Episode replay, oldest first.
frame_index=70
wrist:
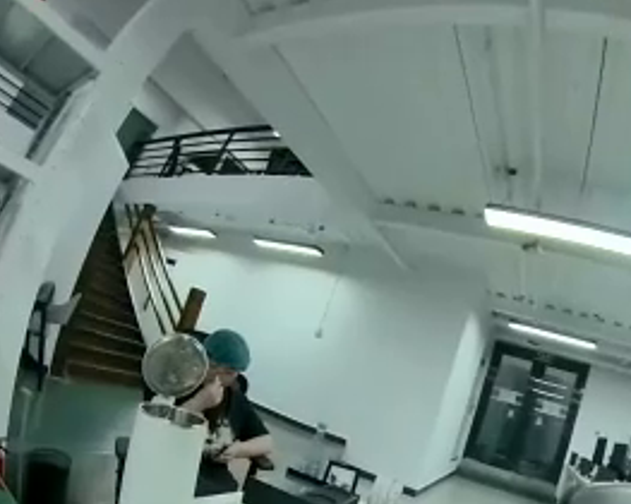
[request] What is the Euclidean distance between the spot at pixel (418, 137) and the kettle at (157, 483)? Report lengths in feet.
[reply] 8.5
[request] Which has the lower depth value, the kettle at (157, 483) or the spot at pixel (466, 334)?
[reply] kettle at (157, 483)
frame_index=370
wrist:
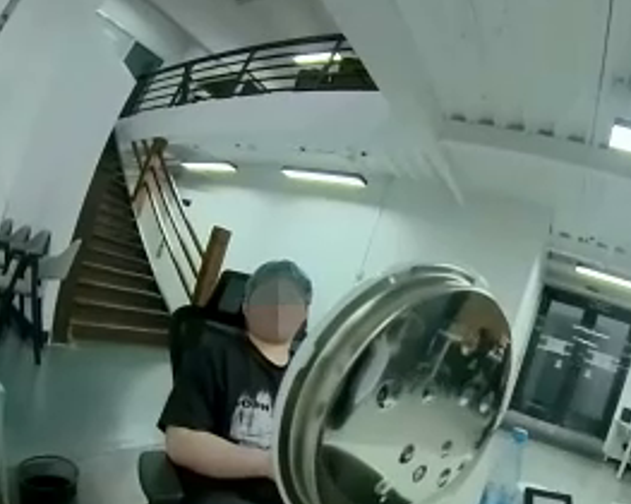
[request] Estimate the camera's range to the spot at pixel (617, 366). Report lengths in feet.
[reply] 11.2
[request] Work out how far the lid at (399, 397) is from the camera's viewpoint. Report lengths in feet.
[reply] 0.4
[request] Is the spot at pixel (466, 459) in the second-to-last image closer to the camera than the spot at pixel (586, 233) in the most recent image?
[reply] nope
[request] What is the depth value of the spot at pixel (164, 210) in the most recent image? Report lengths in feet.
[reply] 16.3
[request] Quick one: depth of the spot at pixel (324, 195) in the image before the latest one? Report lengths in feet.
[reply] 14.1
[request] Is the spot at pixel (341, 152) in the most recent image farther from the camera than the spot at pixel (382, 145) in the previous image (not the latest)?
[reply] yep
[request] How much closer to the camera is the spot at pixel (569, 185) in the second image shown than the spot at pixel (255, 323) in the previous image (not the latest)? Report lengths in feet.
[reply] 9.0
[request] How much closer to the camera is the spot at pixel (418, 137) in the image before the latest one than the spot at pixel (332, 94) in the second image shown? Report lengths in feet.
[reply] 3.8
